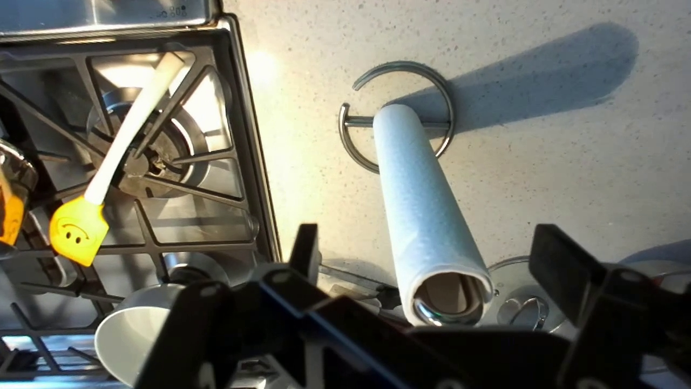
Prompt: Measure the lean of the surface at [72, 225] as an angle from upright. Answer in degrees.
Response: 83 degrees

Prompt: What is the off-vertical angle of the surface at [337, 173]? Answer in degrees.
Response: 90 degrees

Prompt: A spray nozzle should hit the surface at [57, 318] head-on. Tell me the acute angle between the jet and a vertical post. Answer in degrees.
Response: 10 degrees

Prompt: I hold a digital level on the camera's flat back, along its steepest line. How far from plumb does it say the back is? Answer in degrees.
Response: 60 degrees

